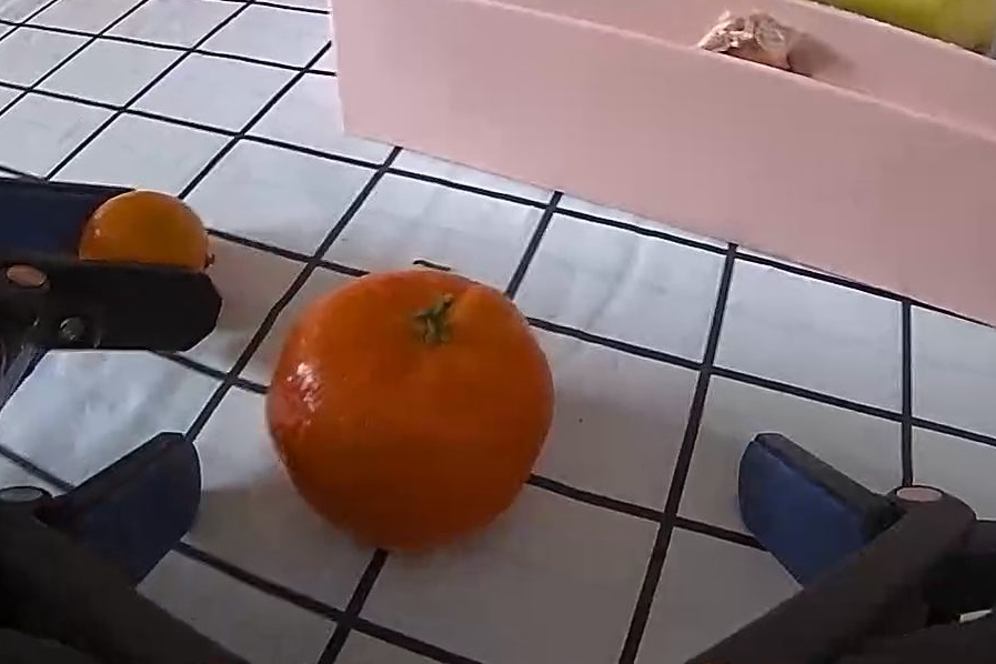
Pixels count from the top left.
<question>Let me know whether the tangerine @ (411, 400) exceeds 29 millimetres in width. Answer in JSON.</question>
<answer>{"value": true}</answer>
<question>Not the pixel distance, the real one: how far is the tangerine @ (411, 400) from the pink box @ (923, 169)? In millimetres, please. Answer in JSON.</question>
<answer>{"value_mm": 126}</answer>
